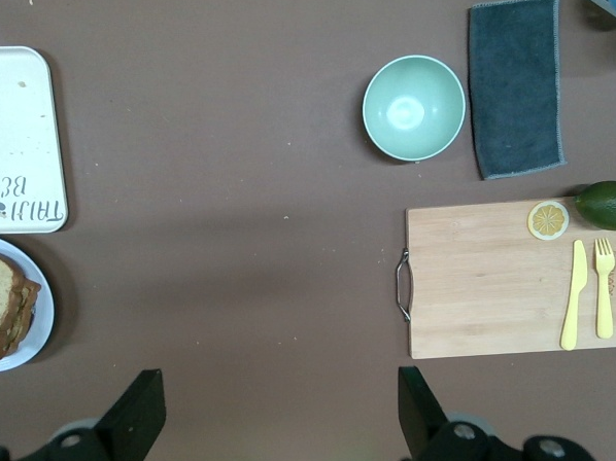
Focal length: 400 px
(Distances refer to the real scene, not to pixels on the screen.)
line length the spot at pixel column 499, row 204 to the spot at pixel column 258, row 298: 38.8 centimeters.
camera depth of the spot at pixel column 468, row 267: 59.7 centimeters.
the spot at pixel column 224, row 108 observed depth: 57.1 centimeters.
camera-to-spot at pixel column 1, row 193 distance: 59.9 centimeters.
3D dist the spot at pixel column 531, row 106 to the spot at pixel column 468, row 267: 24.7 centimeters.
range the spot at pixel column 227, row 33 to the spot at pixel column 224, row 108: 10.2 centimeters.
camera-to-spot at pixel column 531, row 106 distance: 56.2 centimeters.
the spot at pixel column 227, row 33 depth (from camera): 55.3 centimeters.
